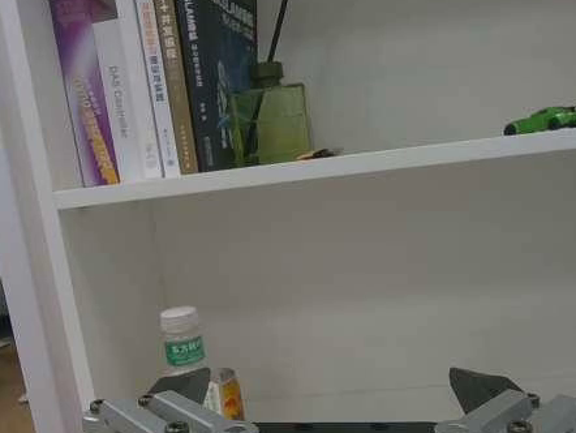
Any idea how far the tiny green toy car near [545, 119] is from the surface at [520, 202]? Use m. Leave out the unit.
0.212
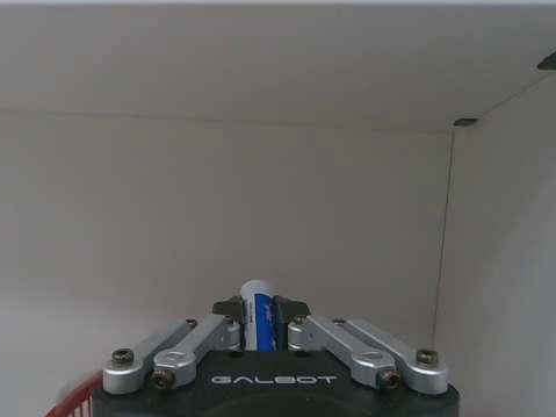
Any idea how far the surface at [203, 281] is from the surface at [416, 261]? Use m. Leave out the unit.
0.182
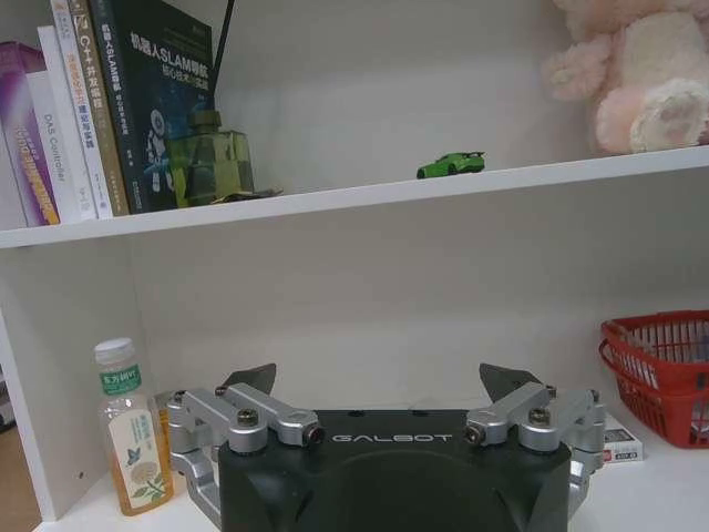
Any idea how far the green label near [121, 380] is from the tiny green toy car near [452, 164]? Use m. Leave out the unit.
0.441
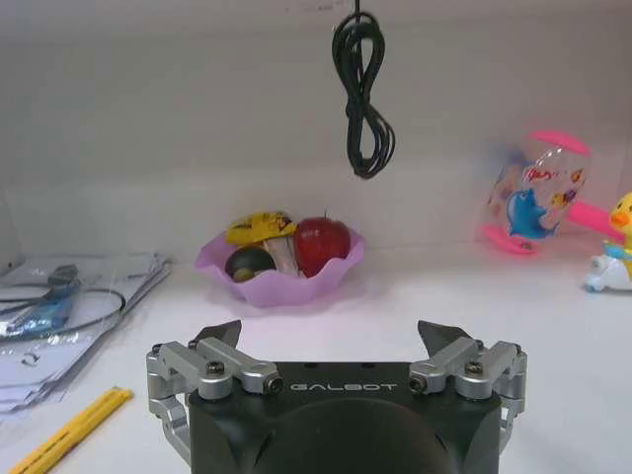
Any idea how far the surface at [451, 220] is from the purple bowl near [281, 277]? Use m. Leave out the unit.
0.339
